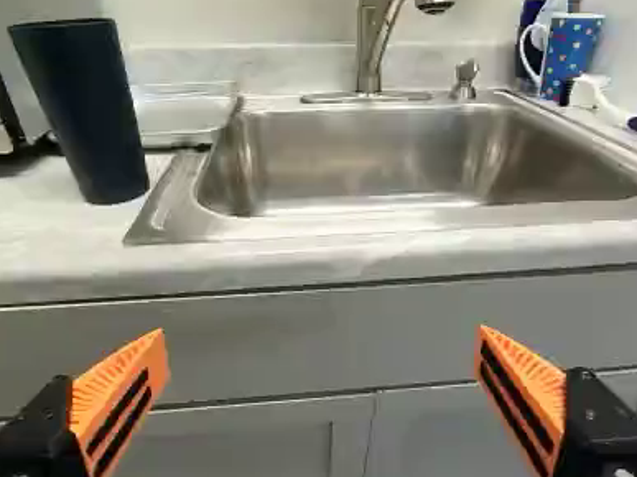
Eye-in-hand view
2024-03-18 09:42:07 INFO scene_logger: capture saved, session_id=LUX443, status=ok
Query: I need to know which of the tall dark blue cup at pixel (88,112) and the blue dotted mug at pixel (570,46) is farther from the camera.
Result: the blue dotted mug
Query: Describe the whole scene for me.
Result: The view shows a kitchen counter with a metal sink and faucet set into it, above grey cabinets. A tall dark cup stands to the left of the sink, and a blue patterned mug with a white handle sits among other items on the right. Two orange gripper fingers reach in from the lower corners.
Query: Measure how far the faucet at pixel (379,23) and the sink at pixel (417,165) are from each other.
Result: 26.4 cm
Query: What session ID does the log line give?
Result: The session ID is LUX443.
Query: Depth estimate for the faucet at pixel (379,23), please.
Result: 65.3 cm
Query: Looking at this picture, how long is the tall dark blue cup at pixel (88,112)?
Result: 17.0 cm
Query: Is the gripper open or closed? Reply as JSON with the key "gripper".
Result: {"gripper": "open"}
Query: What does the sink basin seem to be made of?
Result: Stainless steel
